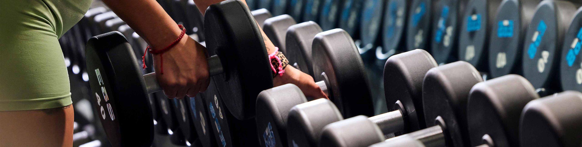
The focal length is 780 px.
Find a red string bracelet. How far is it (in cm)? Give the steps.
Pixel: (162, 50)
Edge pixels: (143, 68), (185, 30)
Size in the image = sqrt((185 - 143)**2 + (68 - 30)**2) = 57 px
Real size ~ 7.5 cm
Depth = focal length * real size / size in the image = 780 * 7.5 / 57 = 102.6 cm
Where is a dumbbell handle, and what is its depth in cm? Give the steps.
Pixel: (211, 69)
Edge pixels: (145, 85), (222, 63)
Size in the image = sqrt((222 - 145)**2 + (85 - 63)**2) = 80 px
Real size ~ 10.8 cm
Depth = focal length * real size / size in the image = 780 * 10.8 / 80 = 105.3 cm
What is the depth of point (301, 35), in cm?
126.9
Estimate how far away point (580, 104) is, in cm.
85.9
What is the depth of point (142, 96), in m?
1.040
